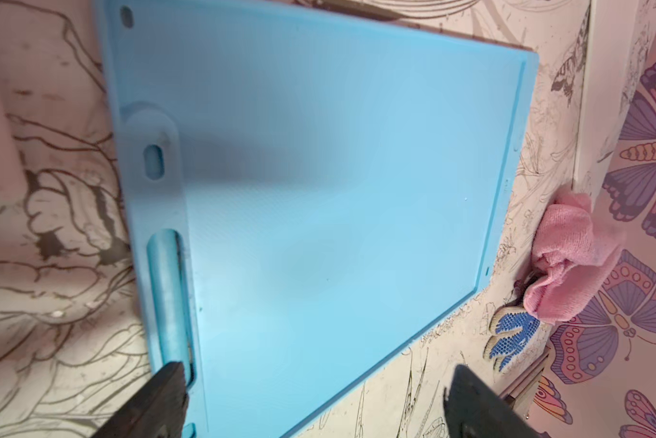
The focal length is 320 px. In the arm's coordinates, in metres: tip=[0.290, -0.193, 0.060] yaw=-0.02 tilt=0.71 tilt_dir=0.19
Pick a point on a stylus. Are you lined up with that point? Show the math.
Stylus: at (169, 296)
Going straight down, the gripper lands at: (239, 299)
Gap right in the image ≈ -0.025 m
Gap up in the image ≈ 0.012 m
Image right, in the arm's axes = (cos(yaw), sin(yaw)) = (cos(-0.02), sin(-0.02)) = (1.000, -0.020)
Image up, in the arm's axes = (-sin(yaw), cos(yaw)) = (0.020, 1.000)
Move = gap right × image right + gap up × image up = -0.025 × (1.000, -0.020) + 0.012 × (0.020, 1.000) = (-0.025, 0.013) m
New position = tip + move = (0.290, -0.193) + (-0.025, 0.013) = (0.265, -0.180) m
Distance to move = √((-0.025)² + 0.013²) = 0.028 m
Lined up (within 0.02 m)? 0.028 ≥ 0.02, so no
